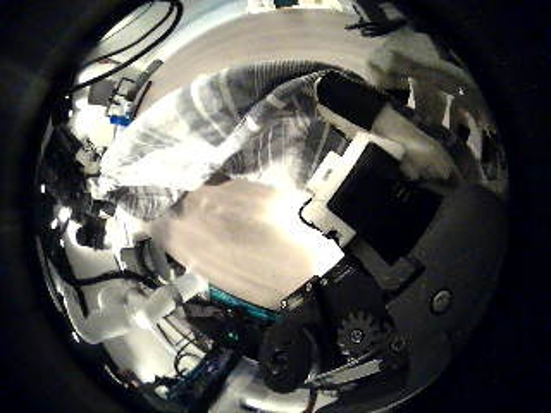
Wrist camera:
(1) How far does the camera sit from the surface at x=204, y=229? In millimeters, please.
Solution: 309
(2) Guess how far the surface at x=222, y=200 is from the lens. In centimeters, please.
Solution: 28.0
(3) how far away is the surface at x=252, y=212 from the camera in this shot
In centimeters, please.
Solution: 25.8
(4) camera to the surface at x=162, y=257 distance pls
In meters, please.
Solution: 1.021
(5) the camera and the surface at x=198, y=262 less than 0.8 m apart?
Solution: Yep
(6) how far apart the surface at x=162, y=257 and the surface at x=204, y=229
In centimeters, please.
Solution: 127.1
